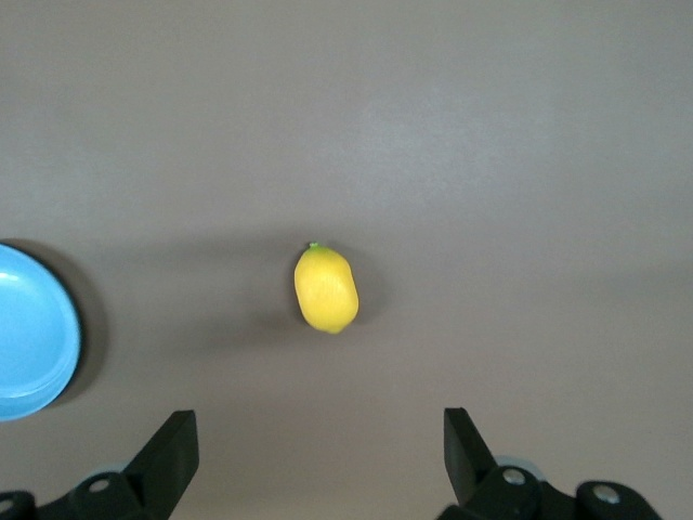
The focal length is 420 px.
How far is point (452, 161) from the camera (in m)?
0.436
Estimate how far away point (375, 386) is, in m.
0.479
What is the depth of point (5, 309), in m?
0.457
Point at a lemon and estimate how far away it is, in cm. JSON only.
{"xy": [323, 281], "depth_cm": 40.8}
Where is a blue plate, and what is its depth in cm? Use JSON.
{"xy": [39, 320], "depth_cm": 45.8}
